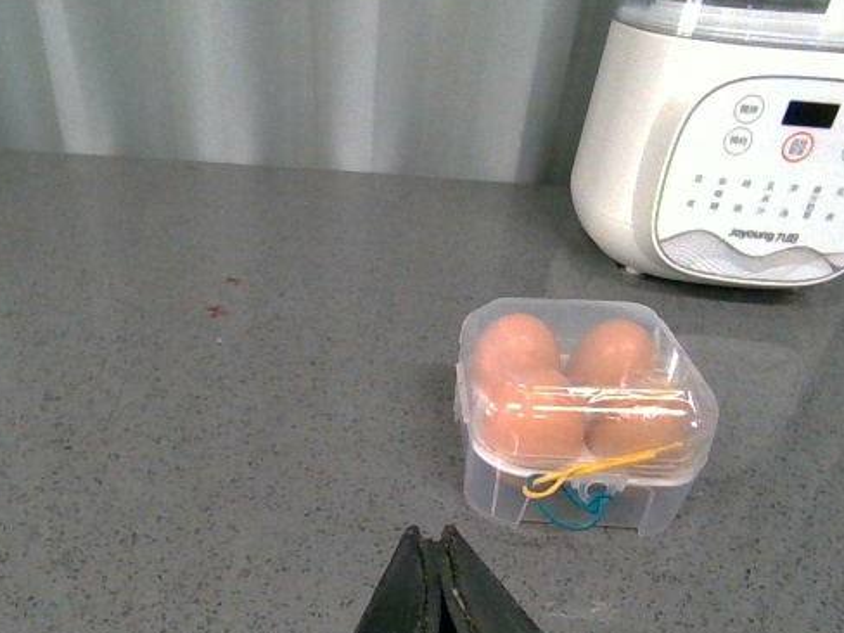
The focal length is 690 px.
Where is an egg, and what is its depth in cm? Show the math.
Location: (614, 353)
Edge pixels: (575, 352), (654, 352)
Size in the image = 654 - 575 = 79 px
Physical size ≈ 3.5 cm
Depth = focal length · physical size / size in the image = 690 · 3.5 / 79 = 30.6 cm
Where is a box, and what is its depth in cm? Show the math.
Location: (585, 405)
Edge pixels: (456, 405), (714, 425)
Size in the image = √((714 - 456)² + (425 - 405)²) = 259 px
Physical size ≈ 10.3 cm
Depth = focal length · physical size / size in the image = 690 · 10.3 / 259 = 27.4 cm
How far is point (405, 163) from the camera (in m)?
0.722
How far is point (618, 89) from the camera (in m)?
0.488
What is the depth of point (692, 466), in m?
0.277
